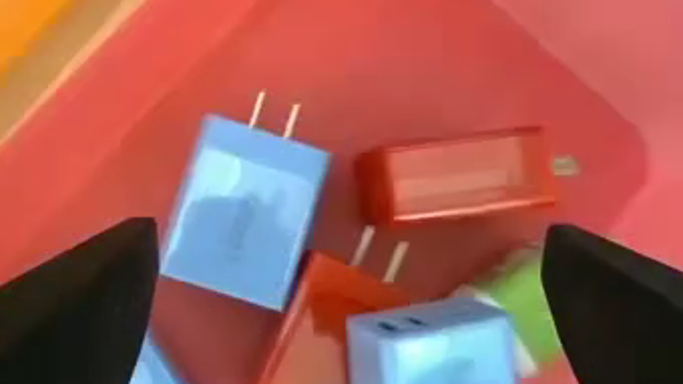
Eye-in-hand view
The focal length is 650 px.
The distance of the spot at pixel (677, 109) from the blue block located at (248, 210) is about 6.7 inches.
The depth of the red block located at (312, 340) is 8.5 inches.
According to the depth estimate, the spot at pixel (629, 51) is 9.7 inches from the camera.
